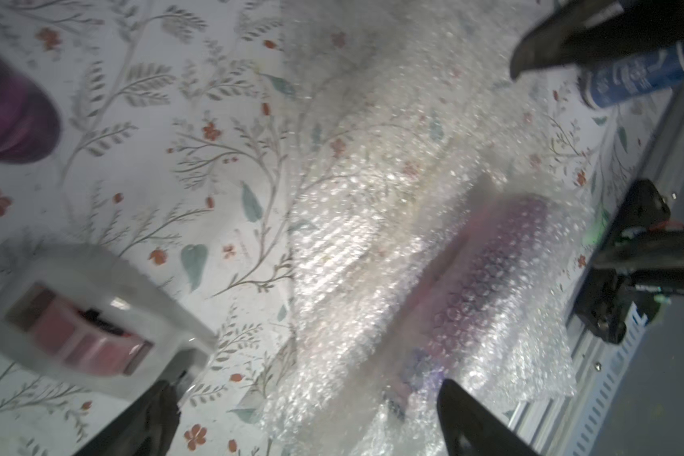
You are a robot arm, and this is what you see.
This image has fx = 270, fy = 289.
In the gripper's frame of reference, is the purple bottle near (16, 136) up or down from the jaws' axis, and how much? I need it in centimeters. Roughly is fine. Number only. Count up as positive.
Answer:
7
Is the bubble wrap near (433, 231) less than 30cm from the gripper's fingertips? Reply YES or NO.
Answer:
YES
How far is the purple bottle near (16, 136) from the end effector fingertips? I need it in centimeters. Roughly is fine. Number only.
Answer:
21
